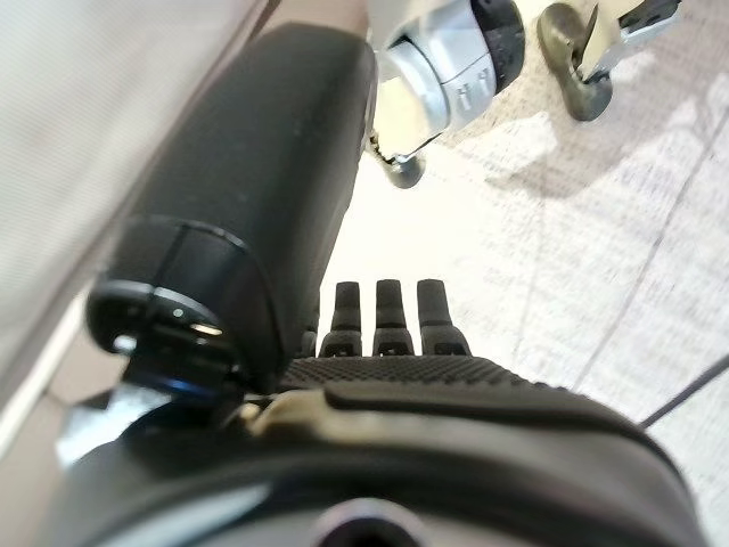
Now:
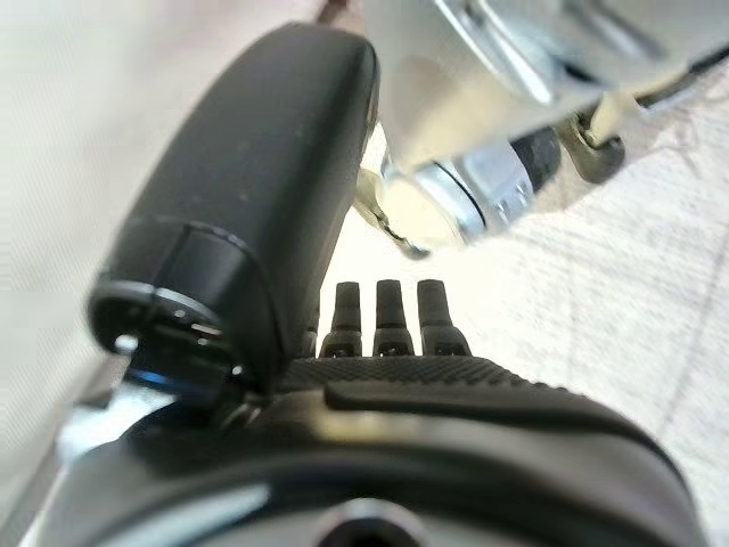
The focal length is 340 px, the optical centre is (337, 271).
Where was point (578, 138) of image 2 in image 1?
[569, 71]
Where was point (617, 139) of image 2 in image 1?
[606, 76]
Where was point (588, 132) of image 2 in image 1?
[580, 66]
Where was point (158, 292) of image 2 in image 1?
on the gripper
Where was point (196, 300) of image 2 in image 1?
on the gripper
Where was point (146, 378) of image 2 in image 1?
on the gripper
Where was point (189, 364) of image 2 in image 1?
on the gripper
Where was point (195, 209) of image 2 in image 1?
on the gripper
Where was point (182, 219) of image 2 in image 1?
on the gripper
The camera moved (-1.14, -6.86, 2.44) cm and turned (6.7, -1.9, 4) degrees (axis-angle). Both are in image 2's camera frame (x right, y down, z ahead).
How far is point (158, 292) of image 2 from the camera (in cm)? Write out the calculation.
In image 1: it moves with the camera, so can't triangulate
Depth by eye ≈ 4.8 cm
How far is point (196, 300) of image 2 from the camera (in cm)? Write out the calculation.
In image 1: it moves with the camera, so can't triangulate
Depth by eye ≈ 4.8 cm
